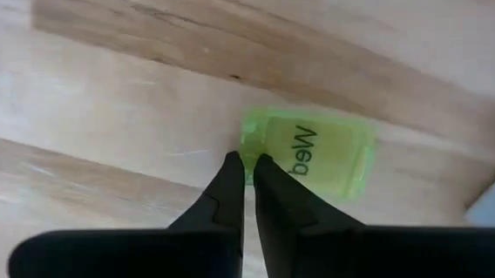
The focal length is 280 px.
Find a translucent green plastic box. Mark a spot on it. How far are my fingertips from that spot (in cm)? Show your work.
Where the fingertips would meet: at (252, 170), depth ≈ 10.9 cm
Translucent green plastic box: at (319, 144), depth ≈ 10.7 cm
Ahead = object depth − fingertip depth = 10.7 − 10.9 = -0.2 cm
Right of the fingertips ≈ 2.5 cm
Down from the fingertips ≈ -1.0 cm
Total distance = √(ahead² + right² + down²) = √((-0.2)² + 2.5² + (-1.0)²) = 2.7 cm
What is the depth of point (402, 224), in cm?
11.7
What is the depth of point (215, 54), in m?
0.10
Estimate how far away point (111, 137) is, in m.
0.11
